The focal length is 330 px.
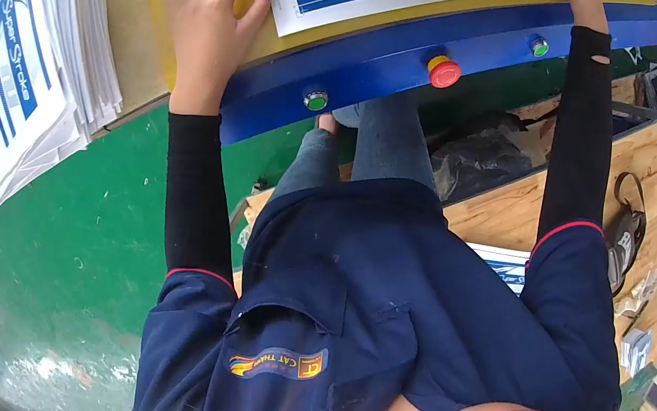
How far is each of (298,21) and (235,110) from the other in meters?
0.141

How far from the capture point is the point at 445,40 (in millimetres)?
323

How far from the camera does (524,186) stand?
644 millimetres

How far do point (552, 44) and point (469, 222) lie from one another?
1.392 feet

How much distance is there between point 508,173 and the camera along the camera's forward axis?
3.141 feet

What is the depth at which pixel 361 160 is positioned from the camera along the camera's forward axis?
0.640 metres

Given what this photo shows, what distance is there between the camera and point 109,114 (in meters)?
0.297

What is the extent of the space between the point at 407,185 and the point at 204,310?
425 mm

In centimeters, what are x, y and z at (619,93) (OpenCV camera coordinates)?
(135.6, -51.1, 102.8)

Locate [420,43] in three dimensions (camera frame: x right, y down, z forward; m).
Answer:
(0.100, -0.180, 0.325)

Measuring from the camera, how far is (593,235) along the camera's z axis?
0.830ft

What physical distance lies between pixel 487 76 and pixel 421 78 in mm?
1250

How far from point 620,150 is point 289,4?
2.842 feet

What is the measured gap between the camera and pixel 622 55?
110.6cm

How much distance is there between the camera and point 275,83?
354 mm

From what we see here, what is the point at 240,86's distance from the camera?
358 millimetres

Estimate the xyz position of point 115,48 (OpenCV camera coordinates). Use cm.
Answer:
(-26.6, -18.4, 30.7)
